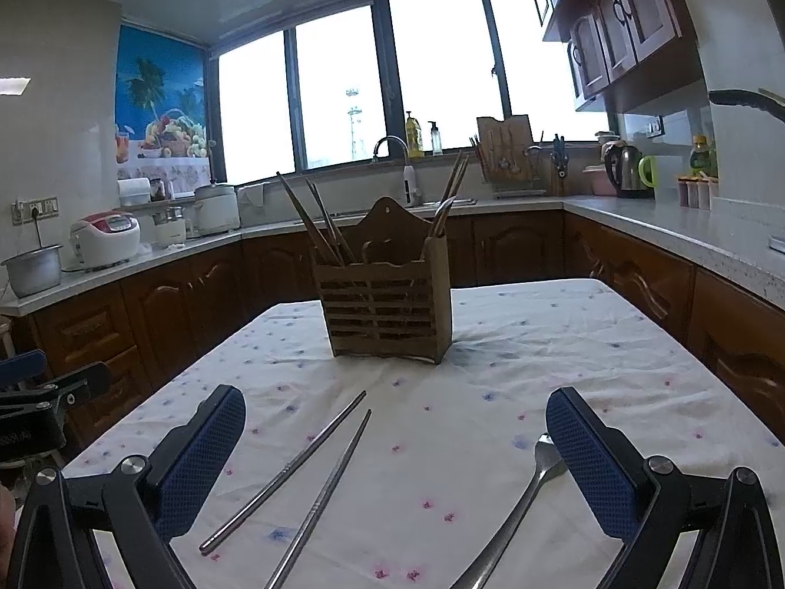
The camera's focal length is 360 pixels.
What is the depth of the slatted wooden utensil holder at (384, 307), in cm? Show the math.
True size ≈ 18.9 cm
Edges: (376, 203), (386, 356)
Size in the image = √((386 − 376)² + (356 − 203)²) = 153 px
Depth = focal length × true size / size in the image = 360 × 18.9 / 153 = 44.5 cm
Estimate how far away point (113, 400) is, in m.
0.877
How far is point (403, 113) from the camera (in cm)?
199.7
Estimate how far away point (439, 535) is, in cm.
17.6
